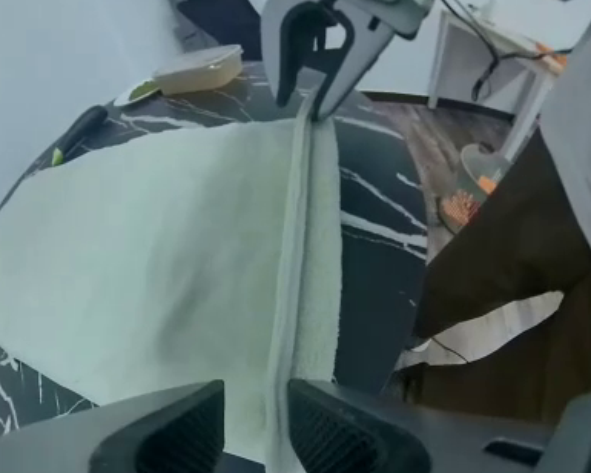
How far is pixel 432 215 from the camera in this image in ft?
3.497

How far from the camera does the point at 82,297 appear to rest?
14.8cm

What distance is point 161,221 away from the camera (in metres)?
0.184

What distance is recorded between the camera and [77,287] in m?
0.153

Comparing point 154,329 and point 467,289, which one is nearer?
point 154,329

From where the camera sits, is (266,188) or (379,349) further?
(266,188)

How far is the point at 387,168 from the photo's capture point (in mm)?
214

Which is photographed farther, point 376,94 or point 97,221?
point 376,94

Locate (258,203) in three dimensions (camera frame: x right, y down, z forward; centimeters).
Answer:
(-2.9, -2.7, 18.7)

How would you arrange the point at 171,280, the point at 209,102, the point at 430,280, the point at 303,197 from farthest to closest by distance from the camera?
the point at 430,280, the point at 209,102, the point at 303,197, the point at 171,280

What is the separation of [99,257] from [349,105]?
0.334 m

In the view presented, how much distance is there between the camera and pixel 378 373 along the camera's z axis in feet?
0.388

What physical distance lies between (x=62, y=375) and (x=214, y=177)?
0.736ft

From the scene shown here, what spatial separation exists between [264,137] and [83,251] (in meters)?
0.224

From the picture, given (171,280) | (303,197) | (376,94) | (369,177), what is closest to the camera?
(171,280)

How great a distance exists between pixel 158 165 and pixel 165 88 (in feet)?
0.842

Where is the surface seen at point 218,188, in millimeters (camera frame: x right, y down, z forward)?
(-68, -45, 201)

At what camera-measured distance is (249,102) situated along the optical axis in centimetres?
30.8

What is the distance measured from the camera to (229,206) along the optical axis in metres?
0.187

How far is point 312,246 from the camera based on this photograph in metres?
0.161

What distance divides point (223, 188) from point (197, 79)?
0.290m

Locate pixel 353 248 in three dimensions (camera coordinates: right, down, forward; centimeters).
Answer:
(4.2, 0.8, 16.7)

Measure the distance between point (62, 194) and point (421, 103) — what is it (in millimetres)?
2188
